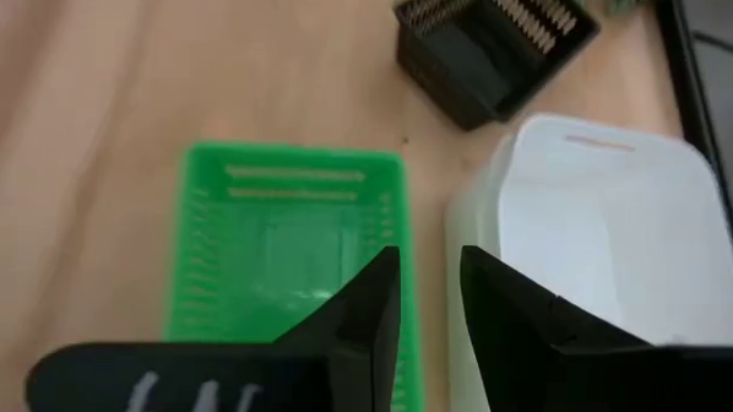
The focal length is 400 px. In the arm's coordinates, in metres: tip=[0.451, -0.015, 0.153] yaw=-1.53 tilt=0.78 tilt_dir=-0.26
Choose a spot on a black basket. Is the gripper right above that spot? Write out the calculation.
Black basket: pixel (497, 26)
Going straight down, the gripper lands at: (340, 309)
Error right in the picture ≈ 0.127 m
Error up in the picture ≈ 0.246 m
Picture right, in the arm's axes = (cos(yaw), sin(yaw)) = (cos(-1.53), sin(-1.53)) = (0.041, -0.999)
Picture up, in the arm's axes = (-sin(yaw), cos(yaw)) = (0.999, 0.041)
Move = error right × picture right + error up × picture up = 0.127 × (0.041, -0.999) + 0.246 × (0.999, 0.041) = (0.251, -0.117) m
New position = tip + move = (0.451, -0.015) + (0.251, -0.117) = (0.702, -0.132) m
Length of the move = √(0.251² + (-0.117)²) = 0.277 m
Lined up (within 0.02 m)? 0.277 ≥ 0.02, so no
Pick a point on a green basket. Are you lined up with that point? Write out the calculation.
Green basket: pixel (293, 211)
Going straight down, the gripper lands at: (340, 309)
Error right in the picture ≈ -0.033 m
Error up in the picture ≈ 0.057 m
Picture right, in the arm's axes = (cos(yaw), sin(yaw)) = (cos(-1.53), sin(-1.53)) = (0.041, -0.999)
Picture up, in the arm's axes = (-sin(yaw), cos(yaw)) = (0.999, 0.041)
Move = error right × picture right + error up × picture up = -0.033 × (0.041, -0.999) + 0.057 × (0.999, 0.041) = (0.056, 0.035) m
New position = tip + move = (0.451, -0.015) + (0.056, 0.035) = (0.507, 0.020) m
Length of the move = √(0.056² + 0.035²) = 0.066 m
Lined up (within 0.02 m)? 0.066 ≥ 0.02, so no
